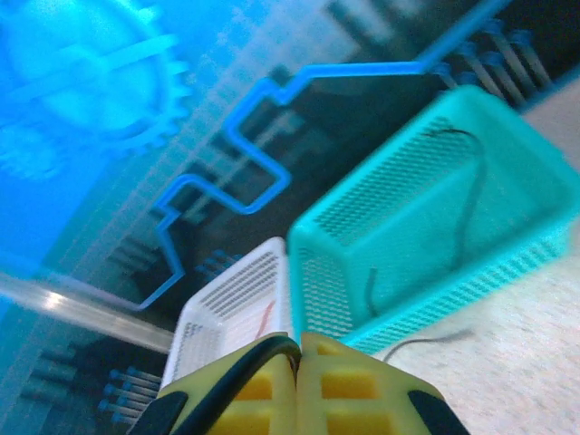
Now find how far the surface at column 388, row 299 is from the surface at column 417, row 62. About 33.2 cm.
Please tell me whether the surface at column 417, row 62 or the surface at column 203, row 359 is farther from the camera. The surface at column 203, row 359.
distance camera the surface at column 395, row 92 About 51.2 cm.
distance the surface at column 374, row 396 and the surface at column 140, row 160 About 61.9 cm.
